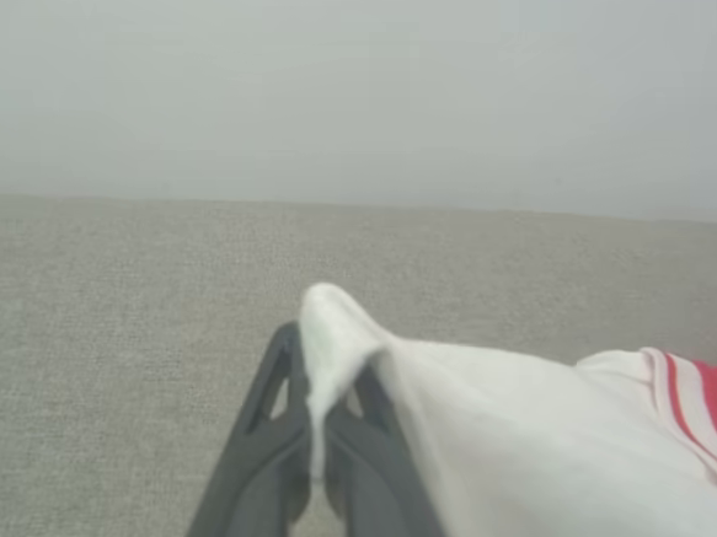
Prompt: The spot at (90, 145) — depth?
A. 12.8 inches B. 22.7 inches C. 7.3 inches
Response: B. 22.7 inches

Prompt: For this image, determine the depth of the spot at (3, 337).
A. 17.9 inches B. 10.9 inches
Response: B. 10.9 inches

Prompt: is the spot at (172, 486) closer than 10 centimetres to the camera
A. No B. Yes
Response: A. No

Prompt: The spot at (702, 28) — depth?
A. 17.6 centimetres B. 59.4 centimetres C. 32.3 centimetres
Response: B. 59.4 centimetres

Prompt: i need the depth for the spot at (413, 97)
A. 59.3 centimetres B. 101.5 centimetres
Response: A. 59.3 centimetres

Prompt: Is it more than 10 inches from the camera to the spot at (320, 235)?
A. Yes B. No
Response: A. Yes

